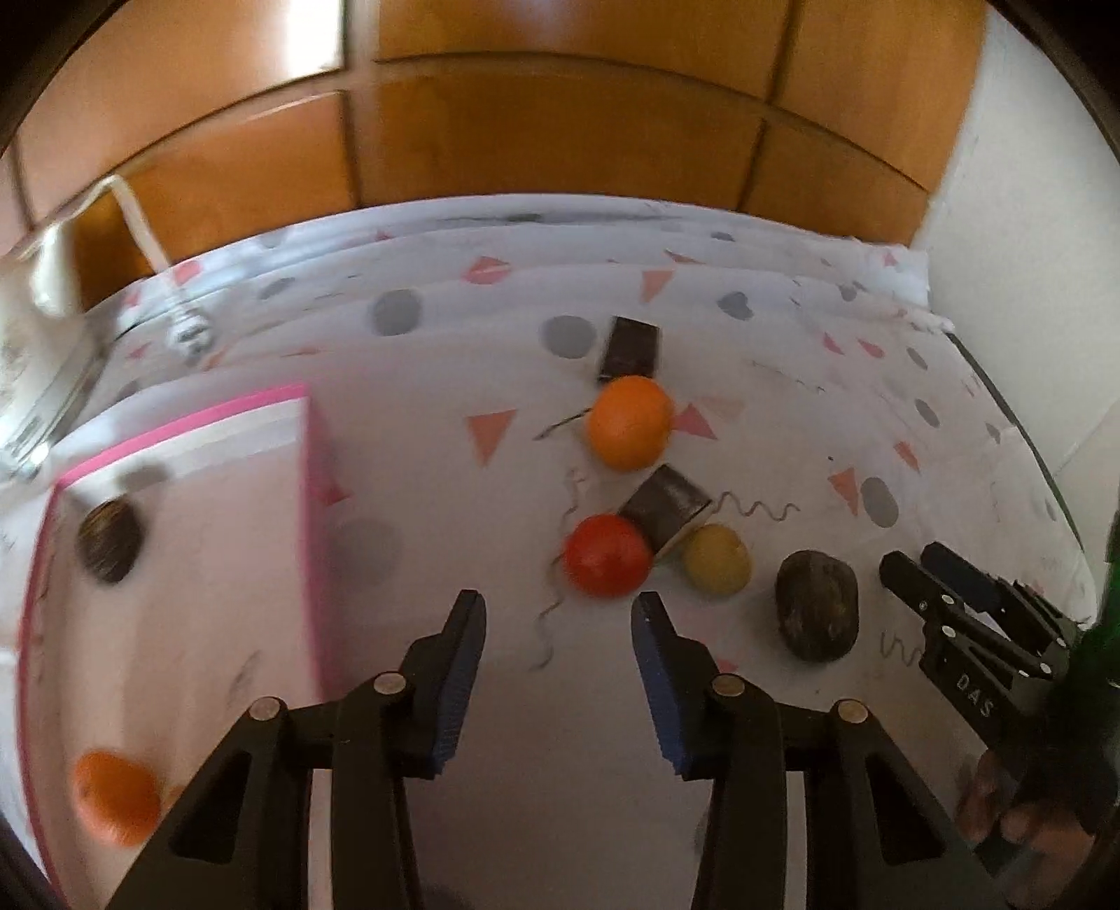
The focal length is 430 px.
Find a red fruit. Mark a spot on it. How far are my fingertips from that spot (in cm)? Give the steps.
Where the fingertips would meet: pixel (555, 599), depth ≈ 13.1 cm
Red fruit: pixel (608, 557), depth ≈ 14.2 cm
Ahead = object depth - fingertip depth = 14.2 - 13.1 = 1.1 cm
Right of the fingertips ≈ 1.8 cm
Down from the fingertips ≈ -1.2 cm
Straight-line distance = sqrt(ahead^2 + right^2 + down^2) = sqrt(1.1^2 + 1.8^2 + (-1.2)^2) = 2.4 cm
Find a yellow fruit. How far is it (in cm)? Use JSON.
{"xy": [717, 561], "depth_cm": 14.6}
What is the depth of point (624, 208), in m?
0.332
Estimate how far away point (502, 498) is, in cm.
17.4
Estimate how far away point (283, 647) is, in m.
0.122
